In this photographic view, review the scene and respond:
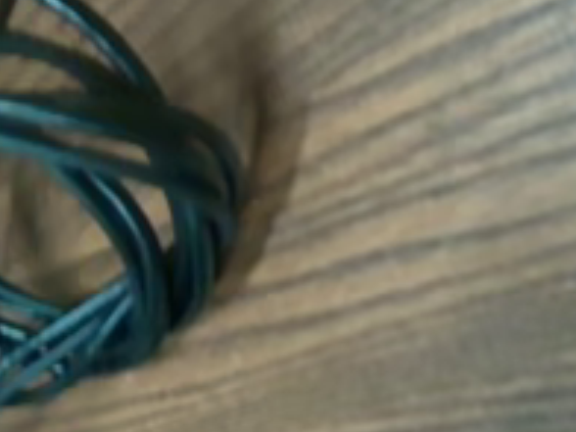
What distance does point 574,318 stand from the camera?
17.6 cm

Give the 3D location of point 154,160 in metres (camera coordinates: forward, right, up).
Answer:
(0.185, -0.026, 0.011)

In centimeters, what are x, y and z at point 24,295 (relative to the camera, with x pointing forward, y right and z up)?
(25.5, -7.1, -2.1)

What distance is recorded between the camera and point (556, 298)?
0.583 feet

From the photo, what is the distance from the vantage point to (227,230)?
209 millimetres

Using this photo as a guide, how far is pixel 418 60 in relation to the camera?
0.621 ft

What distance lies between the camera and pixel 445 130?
188mm

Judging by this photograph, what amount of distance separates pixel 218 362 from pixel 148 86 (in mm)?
79

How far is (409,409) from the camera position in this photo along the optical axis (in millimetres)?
201

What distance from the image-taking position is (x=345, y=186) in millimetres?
204

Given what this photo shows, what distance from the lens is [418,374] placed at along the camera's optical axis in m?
0.20

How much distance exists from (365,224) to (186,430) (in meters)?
0.08

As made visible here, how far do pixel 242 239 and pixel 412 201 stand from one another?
4.8 centimetres

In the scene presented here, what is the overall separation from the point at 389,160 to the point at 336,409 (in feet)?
0.19

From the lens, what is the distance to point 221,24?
219mm

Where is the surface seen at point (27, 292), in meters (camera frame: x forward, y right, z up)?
(0.256, -0.071, -0.021)

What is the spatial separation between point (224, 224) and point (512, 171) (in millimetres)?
62

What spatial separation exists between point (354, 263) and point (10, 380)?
0.344ft
